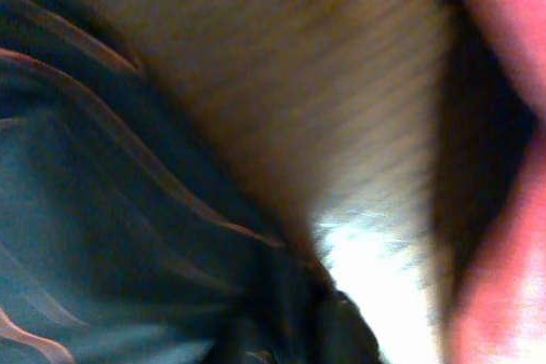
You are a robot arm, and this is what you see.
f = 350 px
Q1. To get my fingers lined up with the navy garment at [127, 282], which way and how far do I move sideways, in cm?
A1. Left by 3.9 centimeters

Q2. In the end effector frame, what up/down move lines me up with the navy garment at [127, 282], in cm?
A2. Up by 1.5 centimeters

